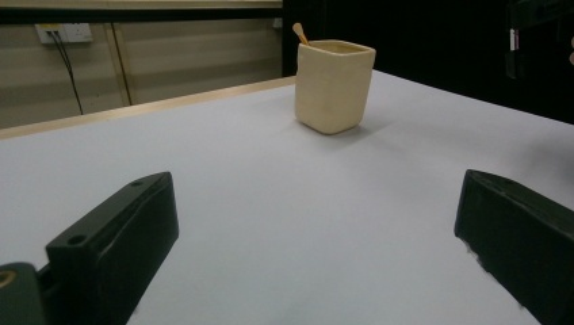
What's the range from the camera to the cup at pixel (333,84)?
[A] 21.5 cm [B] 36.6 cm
B
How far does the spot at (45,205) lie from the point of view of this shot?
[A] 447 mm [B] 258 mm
B
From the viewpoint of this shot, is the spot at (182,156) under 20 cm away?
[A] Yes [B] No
B
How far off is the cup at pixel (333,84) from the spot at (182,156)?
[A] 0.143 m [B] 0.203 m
B
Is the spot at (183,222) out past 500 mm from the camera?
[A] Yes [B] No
B
